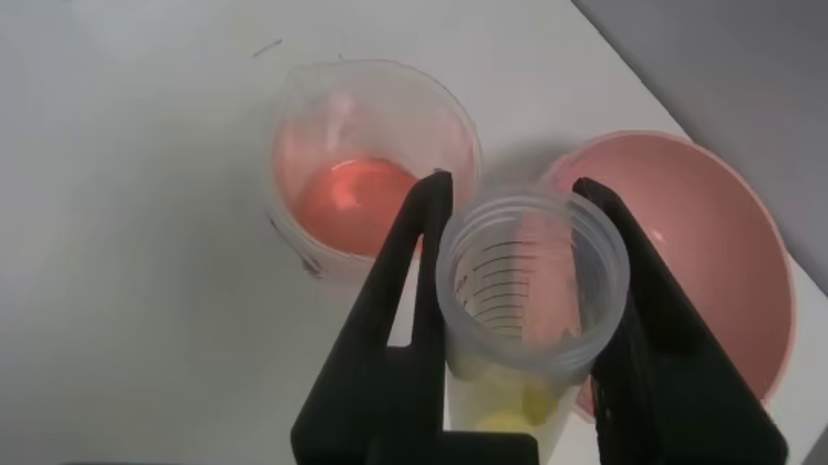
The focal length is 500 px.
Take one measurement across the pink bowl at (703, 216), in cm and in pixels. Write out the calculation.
True size ≈ 13.6 cm
Edges: (603, 138), (794, 332)
Size in pixels = √((794 − 603)² + (332 − 138)²) = 272 px
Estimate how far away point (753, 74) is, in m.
0.285
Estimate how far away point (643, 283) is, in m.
0.090
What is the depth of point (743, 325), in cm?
26.3
